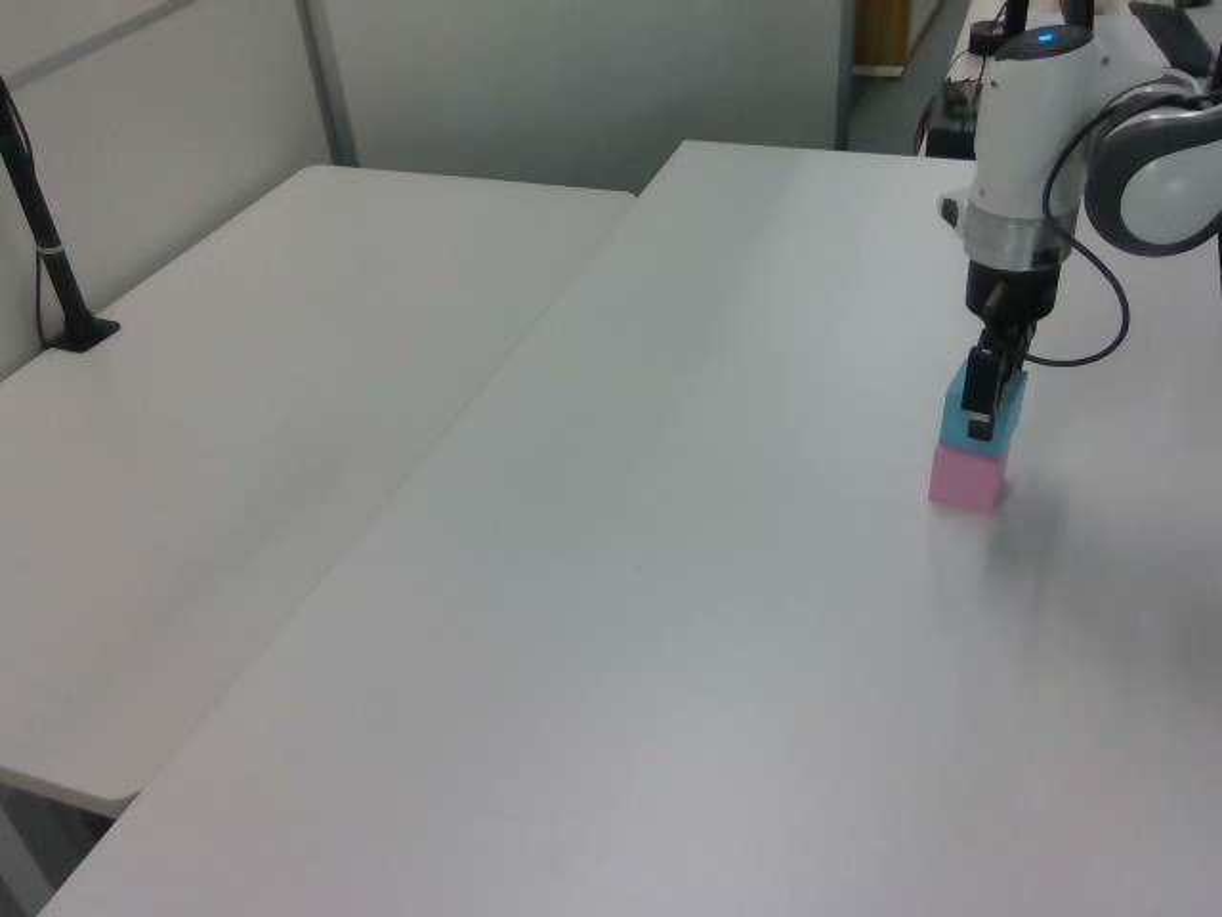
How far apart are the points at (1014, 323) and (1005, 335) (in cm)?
1.4
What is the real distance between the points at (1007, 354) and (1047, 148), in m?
0.193
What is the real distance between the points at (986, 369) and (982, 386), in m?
0.017
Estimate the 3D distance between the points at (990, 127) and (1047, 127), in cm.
4.4
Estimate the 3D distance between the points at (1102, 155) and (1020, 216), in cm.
10.3
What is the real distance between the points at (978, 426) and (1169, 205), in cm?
28.7
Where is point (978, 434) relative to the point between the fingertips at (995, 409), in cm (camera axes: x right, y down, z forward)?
-3.0, 2.4, -4.3
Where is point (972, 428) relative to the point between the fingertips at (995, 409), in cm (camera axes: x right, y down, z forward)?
-3.5, 1.9, -4.3
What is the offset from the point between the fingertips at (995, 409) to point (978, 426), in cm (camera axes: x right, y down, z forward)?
-3.1, 1.8, -4.8
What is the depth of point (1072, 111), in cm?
88.4
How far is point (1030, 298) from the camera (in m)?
0.985
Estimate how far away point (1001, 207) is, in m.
0.939
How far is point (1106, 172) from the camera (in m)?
0.832
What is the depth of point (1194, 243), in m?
0.842
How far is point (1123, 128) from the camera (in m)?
0.843
